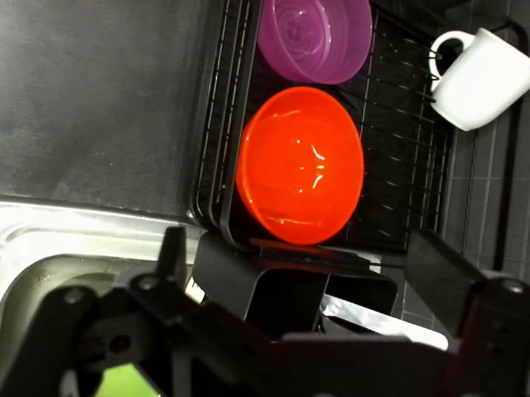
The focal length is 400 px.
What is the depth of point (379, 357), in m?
0.09
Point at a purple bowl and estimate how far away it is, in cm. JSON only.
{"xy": [319, 41], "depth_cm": 41.8}
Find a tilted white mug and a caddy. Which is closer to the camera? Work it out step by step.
Tilted white mug: at (488, 79), depth ≈ 46.5 cm
Caddy: at (228, 277), depth ≈ 30.2 cm
Depths: 30.2 < 46.5
Closer: caddy
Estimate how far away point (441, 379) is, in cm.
7.4
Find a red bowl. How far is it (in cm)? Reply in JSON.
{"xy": [301, 165], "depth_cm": 40.3}
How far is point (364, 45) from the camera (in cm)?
39.7
